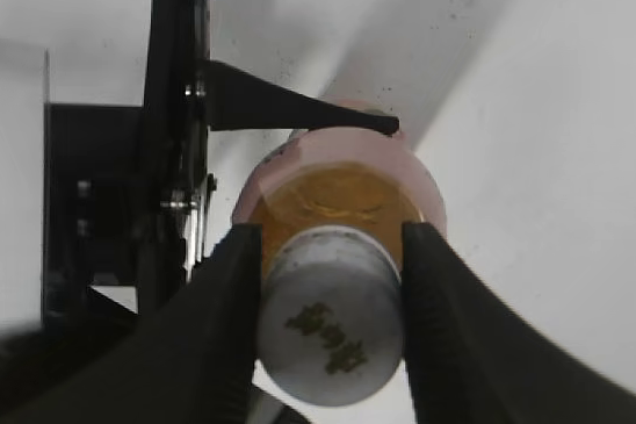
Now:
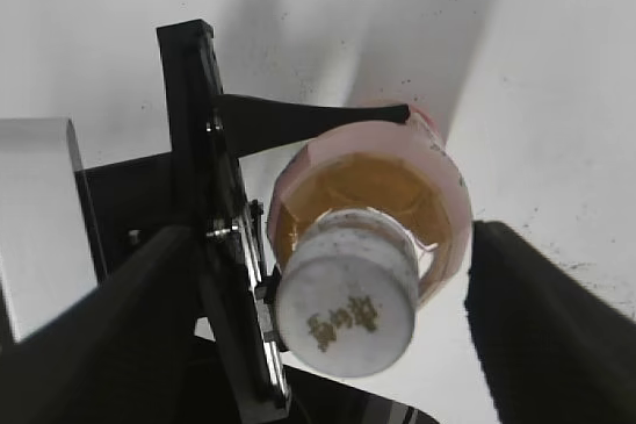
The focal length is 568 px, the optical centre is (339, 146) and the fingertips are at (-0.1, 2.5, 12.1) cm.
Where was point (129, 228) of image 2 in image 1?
[79, 178]
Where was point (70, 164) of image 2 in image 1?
[42, 102]
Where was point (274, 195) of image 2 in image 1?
[249, 182]
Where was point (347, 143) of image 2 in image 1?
[341, 148]
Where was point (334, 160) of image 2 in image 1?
[328, 165]
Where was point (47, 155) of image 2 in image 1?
[18, 86]
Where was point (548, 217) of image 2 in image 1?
[490, 255]
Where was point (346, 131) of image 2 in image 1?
[340, 135]
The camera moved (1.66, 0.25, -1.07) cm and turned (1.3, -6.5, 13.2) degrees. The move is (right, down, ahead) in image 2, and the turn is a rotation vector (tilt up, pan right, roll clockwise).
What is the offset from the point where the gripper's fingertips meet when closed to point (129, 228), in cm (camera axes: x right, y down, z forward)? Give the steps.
Match in image 1: (79, 178)
Lens distortion: small
With the camera's turn undone = (79, 178) rotated by (-1.3, 6.5, -13.2) degrees = (167, 238)
Disparity in x = 167 - 129 = 38 px
Pixels from centre = 167 - 339 = -172 px
Depth = (focal length · move right - pixels from centre · move ahead) / disparity = (568 · 1.66 - (-172) · (-1.07)) / 38 = (942.88 - 184.04) / 38 = 758.84 / 38 = 20.0 cm
Right of the camera = (x - centre x) · depth / focal length = (129 - 339) · 20.0 / 568 = -7.4 cm
Down from the camera = (y - centre y) · depth / focal length = (228 - 146) · 20.0 / 568 = 2.9 cm
From the fingertips = (right, down, depth) - fingertips = (-7.4, 2.9, 20.0) - (-0.1, 2.5, 12.1) = (-7.3, 0.4, 7.9) cm
Between the fingers? no
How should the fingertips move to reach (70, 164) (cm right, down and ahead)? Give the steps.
Match in image 1: (42, 102)
Lens distortion: small
With the camera's turn undone = (42, 102) rotated by (-1.3, 6.5, -13.2) degrees = (119, 175)
Disparity in x = 119 - 70 = 49 px
Pixels from centre = 119 - 339 = -220 px
Depth = (focal length · move right - pixels from centre · move ahead) / disparity = (568 · 1.66 - (-220) · (-1.07)) / 49 = (942.88 - 235.4) / 49 = 707.48 / 49 = 14.4 cm
Right of the camera = (x - centre x) · depth / focal length = (70 - 339) · 14.4 / 568 = -6.8 cm
Down from the camera = (y - centre y) · depth / focal length = (164 - 146) · 14.4 / 568 = 0.5 cm
From the fingertips = (right, down, depth) - fingertips = (-6.8, 0.5, 14.4) - (-0.1, 2.5, 12.1) = (-6.7, -2.0, 2.3) cm
Between the fingers? no
